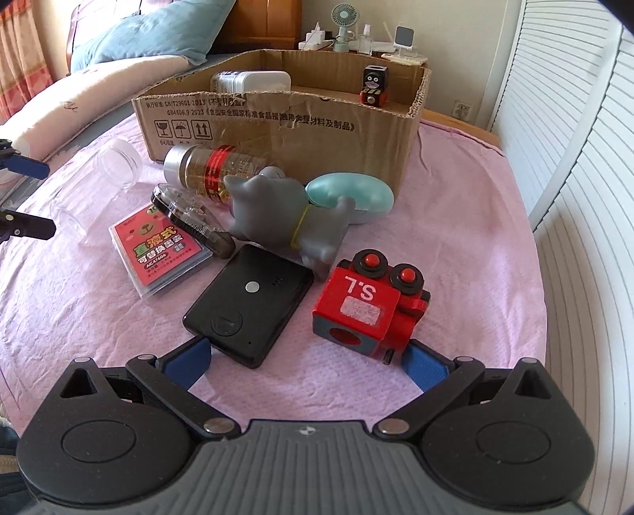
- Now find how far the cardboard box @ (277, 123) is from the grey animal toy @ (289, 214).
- about 8.0 cm
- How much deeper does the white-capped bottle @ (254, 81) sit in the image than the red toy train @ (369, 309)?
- about 11.9 cm
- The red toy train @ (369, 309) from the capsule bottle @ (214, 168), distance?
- about 13.8 cm
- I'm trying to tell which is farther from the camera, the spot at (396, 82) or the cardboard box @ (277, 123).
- the spot at (396, 82)
